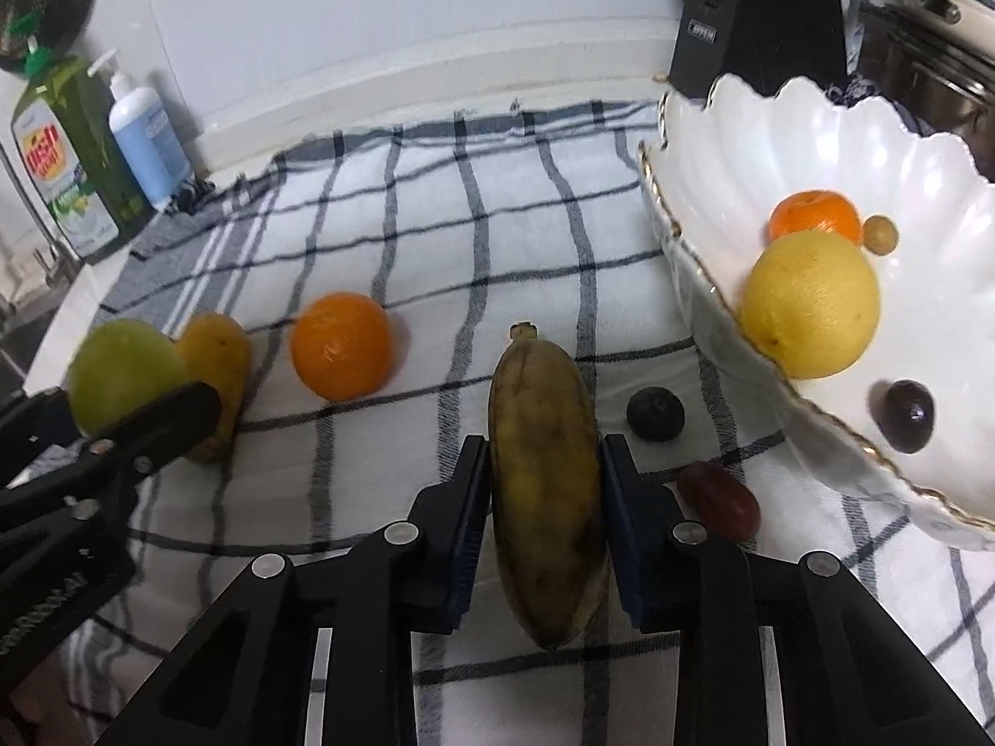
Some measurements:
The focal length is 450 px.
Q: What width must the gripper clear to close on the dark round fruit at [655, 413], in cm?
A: Approximately 2.2 cm.
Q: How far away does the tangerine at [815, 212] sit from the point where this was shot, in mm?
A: Approximately 174 mm.
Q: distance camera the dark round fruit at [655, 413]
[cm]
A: Approximately 15.7 cm.
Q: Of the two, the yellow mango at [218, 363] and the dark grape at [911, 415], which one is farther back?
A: The yellow mango.
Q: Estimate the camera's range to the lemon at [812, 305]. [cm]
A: Approximately 13.1 cm.
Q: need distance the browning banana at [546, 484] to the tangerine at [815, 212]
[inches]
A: Approximately 6.6 in.
